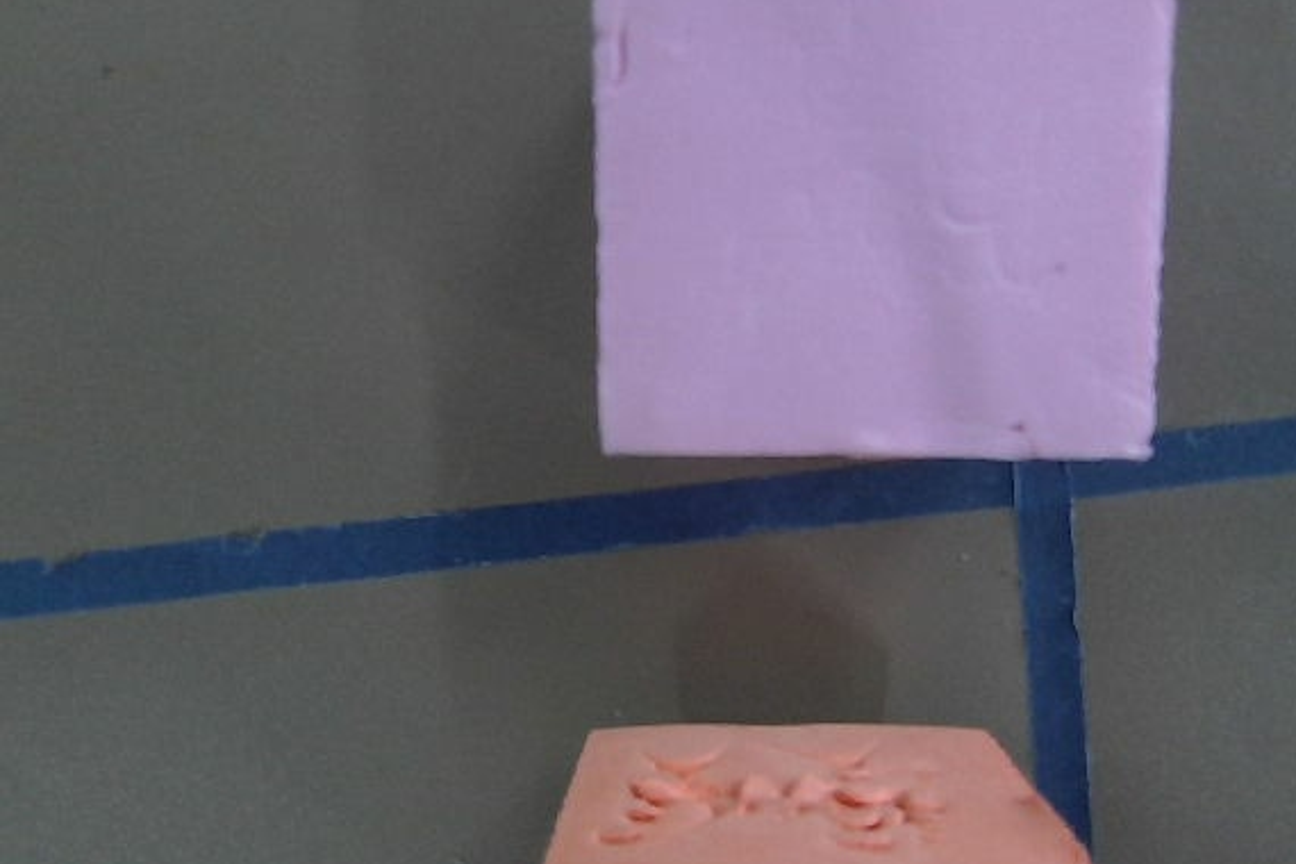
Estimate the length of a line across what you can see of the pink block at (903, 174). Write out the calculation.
True span ≈ 6.1 cm
Opposite edges: (600, 170), (1164, 178)
Span in pixels = √((1164 − 600)² + (178 − 170)²) = 564 px
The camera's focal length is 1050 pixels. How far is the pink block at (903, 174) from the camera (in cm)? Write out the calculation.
Depth = focal length × true span ÷ span in pixels = 1050 × 6.1 ÷ 564 = 11.4 cm
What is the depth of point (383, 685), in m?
0.179
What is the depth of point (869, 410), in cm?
11.7
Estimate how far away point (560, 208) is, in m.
0.170
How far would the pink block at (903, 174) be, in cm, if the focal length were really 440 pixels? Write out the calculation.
Depth = focal length × true span ÷ span in pixels = 440 × 6.1 ÷ 564 = 4.8 cm
